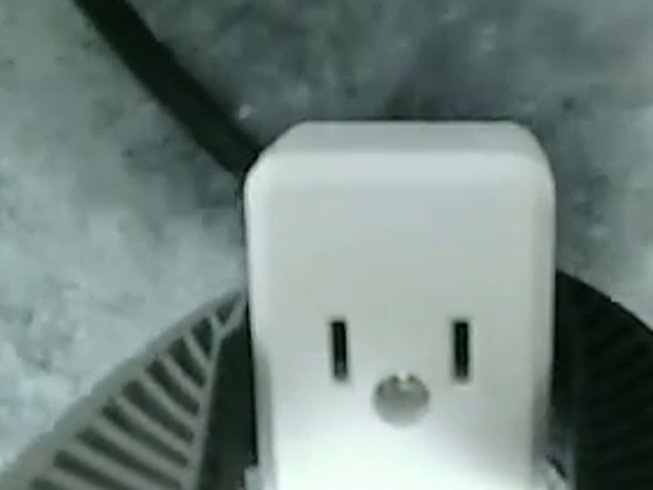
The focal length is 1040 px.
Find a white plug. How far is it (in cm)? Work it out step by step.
Location: (403, 238)
Edge pixels: (256, 391), (547, 391)
Apparent span = 547 − 256 = 291 px
Real span ≈ 3.1 cm
Depth = focal length × real span / apparent span = 1040 × 3.1 / 291 = 11.1 cm
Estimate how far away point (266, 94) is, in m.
0.13
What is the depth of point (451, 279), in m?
0.11
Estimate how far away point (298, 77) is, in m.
0.13
